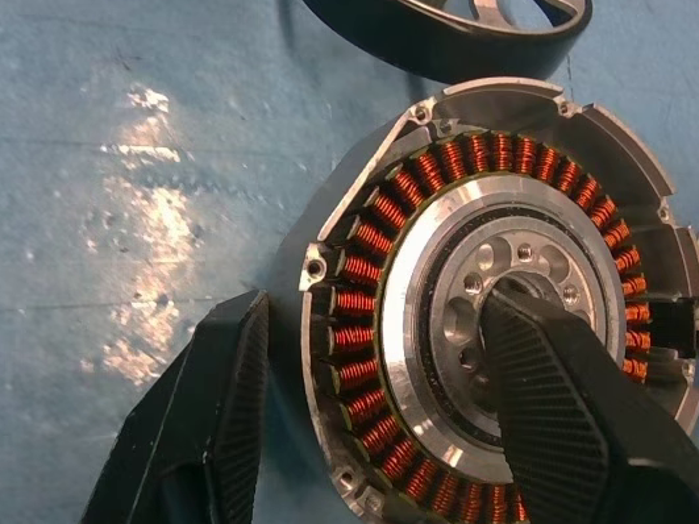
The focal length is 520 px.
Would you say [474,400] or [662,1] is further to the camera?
[662,1]

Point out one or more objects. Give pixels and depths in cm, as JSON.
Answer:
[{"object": "motor housing", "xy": [456, 320], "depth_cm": 10.9}]

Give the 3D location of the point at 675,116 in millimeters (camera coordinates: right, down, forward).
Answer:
(124, -55, 202)

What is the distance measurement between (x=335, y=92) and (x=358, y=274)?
63 mm

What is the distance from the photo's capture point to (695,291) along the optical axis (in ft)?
0.412

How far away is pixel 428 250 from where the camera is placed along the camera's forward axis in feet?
0.341

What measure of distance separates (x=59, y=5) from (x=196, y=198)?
0.057 meters

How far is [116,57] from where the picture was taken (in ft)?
0.391

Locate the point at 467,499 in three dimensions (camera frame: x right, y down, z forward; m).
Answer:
(0.023, 0.046, 0.102)

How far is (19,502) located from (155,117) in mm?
84

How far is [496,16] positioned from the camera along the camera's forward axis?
121 millimetres

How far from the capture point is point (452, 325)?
4.27 inches

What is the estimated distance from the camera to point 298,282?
94mm

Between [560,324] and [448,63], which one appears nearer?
[560,324]

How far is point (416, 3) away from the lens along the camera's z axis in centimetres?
11.2

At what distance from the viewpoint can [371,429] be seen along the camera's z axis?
99 millimetres

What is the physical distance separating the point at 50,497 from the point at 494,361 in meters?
0.086

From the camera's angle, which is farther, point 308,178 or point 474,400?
point 308,178
